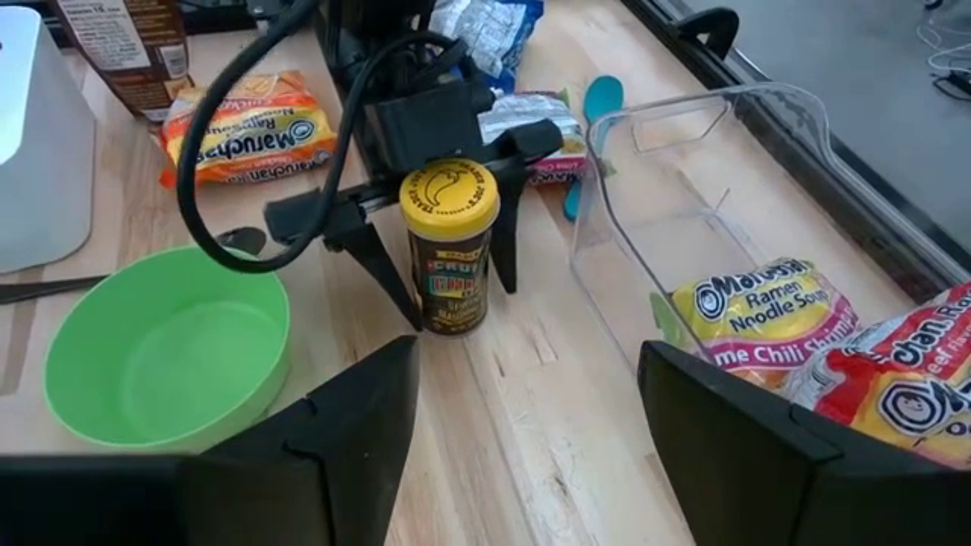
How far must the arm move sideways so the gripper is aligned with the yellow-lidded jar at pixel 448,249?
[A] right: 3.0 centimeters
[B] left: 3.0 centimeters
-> [B]
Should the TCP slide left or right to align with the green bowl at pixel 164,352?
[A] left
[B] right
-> [A]
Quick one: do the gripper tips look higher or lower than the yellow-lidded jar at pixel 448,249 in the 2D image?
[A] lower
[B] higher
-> [A]
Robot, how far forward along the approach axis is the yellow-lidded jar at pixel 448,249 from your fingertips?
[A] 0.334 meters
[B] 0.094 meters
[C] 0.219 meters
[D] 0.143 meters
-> [D]
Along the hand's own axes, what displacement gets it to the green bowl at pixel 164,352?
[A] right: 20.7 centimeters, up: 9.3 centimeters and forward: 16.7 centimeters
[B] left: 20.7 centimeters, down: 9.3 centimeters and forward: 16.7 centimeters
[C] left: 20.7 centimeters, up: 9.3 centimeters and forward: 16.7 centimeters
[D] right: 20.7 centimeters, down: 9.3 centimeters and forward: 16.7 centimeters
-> [B]
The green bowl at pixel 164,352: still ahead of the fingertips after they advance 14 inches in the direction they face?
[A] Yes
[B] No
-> [B]
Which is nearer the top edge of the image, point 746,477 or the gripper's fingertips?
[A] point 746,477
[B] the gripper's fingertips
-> [B]
